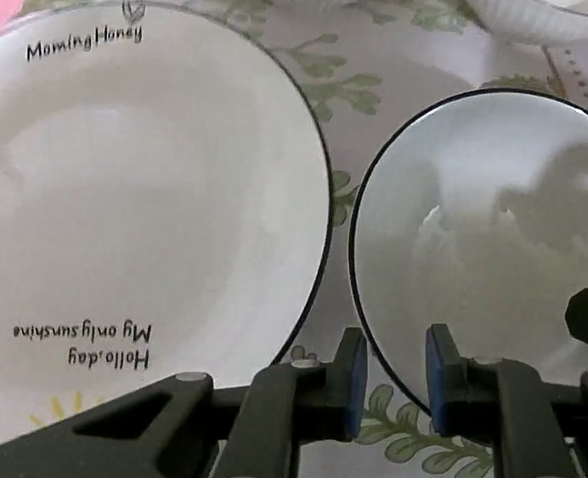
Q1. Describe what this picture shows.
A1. Dark gripper fingers reach over two pale, dark-rimmed dishes on a cloth with a green leaf pattern.

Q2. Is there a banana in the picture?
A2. No, there isn't.

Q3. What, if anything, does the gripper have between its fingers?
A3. The rim of the dish on the right passes between the fingers, but it isn't clear whether they are touching it.

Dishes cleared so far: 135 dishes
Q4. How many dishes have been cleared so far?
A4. So far, 135 dishes have been cleared.

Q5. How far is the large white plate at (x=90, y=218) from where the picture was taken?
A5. 20.3 cm

